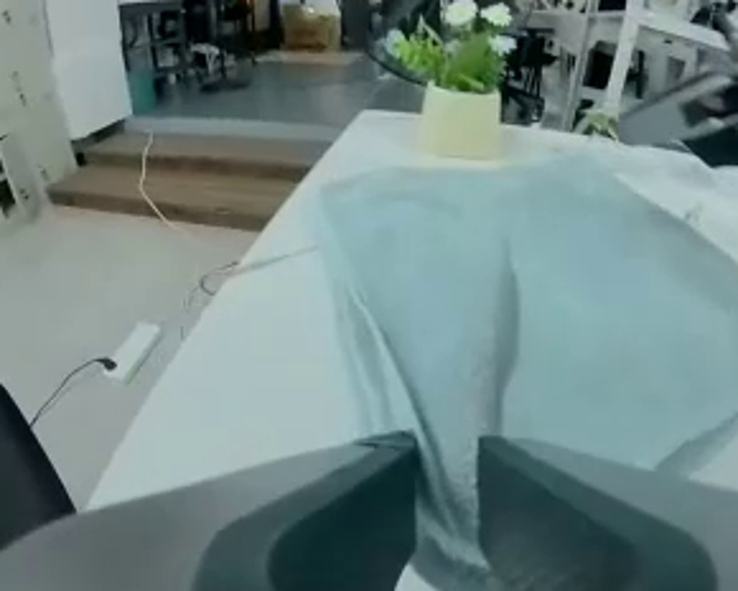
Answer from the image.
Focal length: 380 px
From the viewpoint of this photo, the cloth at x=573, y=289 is 23.8 cm away.
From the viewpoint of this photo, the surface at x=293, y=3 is 496.9 cm away.
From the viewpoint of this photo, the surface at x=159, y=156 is 200.5 cm away.
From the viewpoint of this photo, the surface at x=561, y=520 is 7.1 cm away.
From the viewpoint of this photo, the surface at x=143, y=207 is 183.9 cm away.
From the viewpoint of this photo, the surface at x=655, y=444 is 15.0 cm away.
